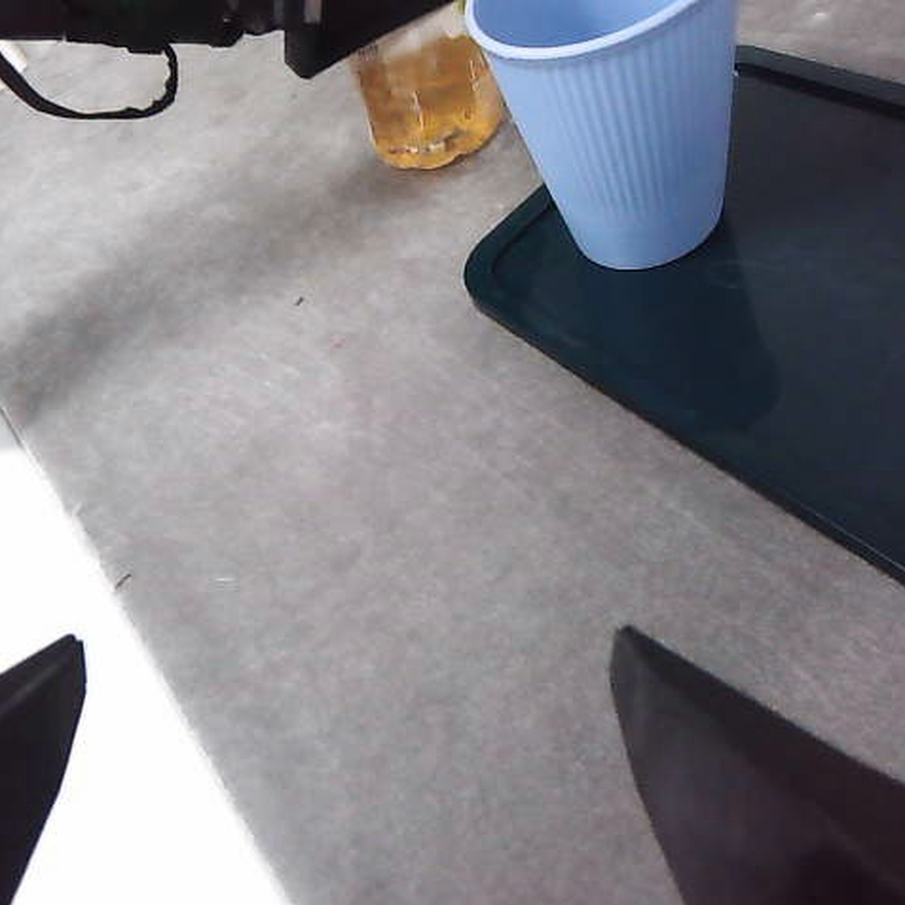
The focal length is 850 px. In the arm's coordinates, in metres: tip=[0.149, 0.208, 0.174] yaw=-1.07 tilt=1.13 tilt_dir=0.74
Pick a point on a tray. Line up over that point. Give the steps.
Tray: at (786, 380)
Spot straight below the gripper: (605, 896)
Error right in the picture: about 0.089 m
Error up in the picture: about 0.142 m
Picture right, in the arm's axes = (cos(yaw), sin(yaw)) = (cos(-1.07), sin(-1.07)) = (0.480, -0.877)
Picture up, in the arm's axes = (-sin(yaw), cos(yaw)) = (0.877, 0.480)
Move = error right * picture right + error up * picture up = 0.089 * (0.480, -0.877) + 0.142 * (0.877, 0.480) = (0.167, -0.010) m
Target = tip + move = (0.149, 0.208) + (0.167, -0.010) = (0.316, 0.198) m
Length of the move = sqrt(0.167^2 + (-0.010)^2) = 0.167 m
Lined up before moving (within 0.02 m)? 0.167 >= 0.02, so no
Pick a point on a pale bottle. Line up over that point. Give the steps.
Pale bottle: at (429, 97)
Spot straight below the gripper: (605, 896)
Error right in the picture: about -0.001 m
Error up in the picture: about 0.304 m
Picture right, in the arm's axes = (cos(yaw), sin(yaw)) = (cos(-1.07), sin(-1.07)) = (0.480, -0.877)
Picture up, in the arm's axes = (-sin(yaw), cos(yaw)) = (0.877, 0.480)
Move = error right * picture right + error up * picture up = -0.001 * (0.480, -0.877) + 0.304 * (0.877, 0.480) = (0.266, 0.147) m
Target = tip + move = (0.149, 0.208) + (0.266, 0.147) = (0.415, 0.355) m
Length of the move = sqrt(0.266^2 + 0.147^2) = 0.304 m
Lined up before moving (within 0.02 m)? 0.304 >= 0.02, so no
